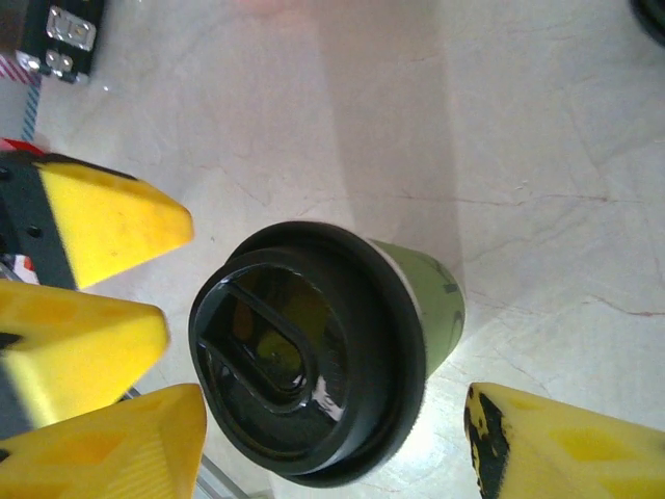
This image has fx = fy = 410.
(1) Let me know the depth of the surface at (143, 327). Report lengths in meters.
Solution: 0.112 meters
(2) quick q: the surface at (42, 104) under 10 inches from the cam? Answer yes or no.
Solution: no
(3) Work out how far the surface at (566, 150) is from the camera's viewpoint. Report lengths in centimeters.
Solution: 19.6 centimeters
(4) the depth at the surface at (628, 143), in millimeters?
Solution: 183 millimeters
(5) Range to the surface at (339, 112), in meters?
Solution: 0.268 meters
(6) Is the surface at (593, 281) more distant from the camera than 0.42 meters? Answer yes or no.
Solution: no
